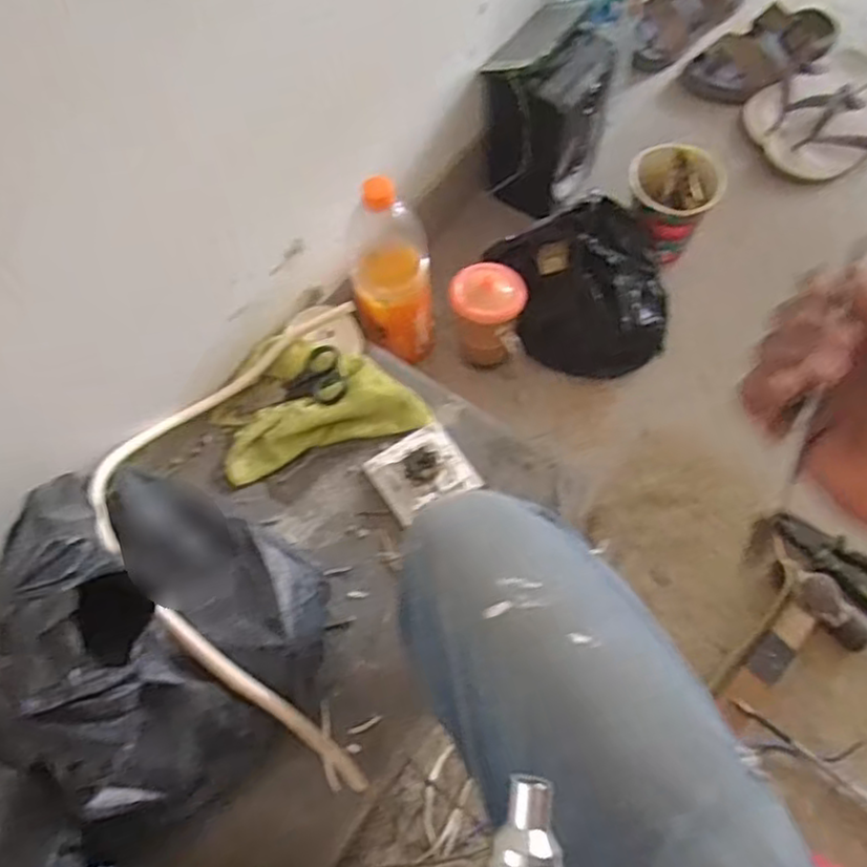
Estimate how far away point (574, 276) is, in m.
0.811
